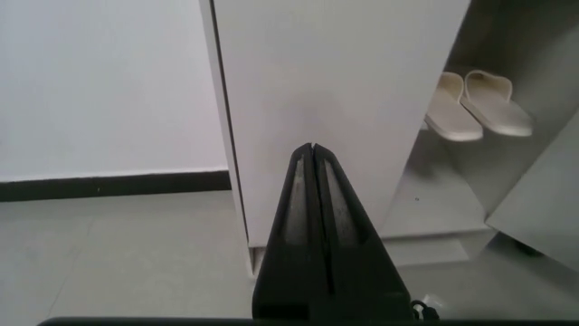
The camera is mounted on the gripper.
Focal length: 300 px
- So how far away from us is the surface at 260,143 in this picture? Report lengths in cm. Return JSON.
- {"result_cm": 37.8}
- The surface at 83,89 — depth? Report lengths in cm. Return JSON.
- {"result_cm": 62.3}
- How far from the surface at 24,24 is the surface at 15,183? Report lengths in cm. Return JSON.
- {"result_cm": 45.7}
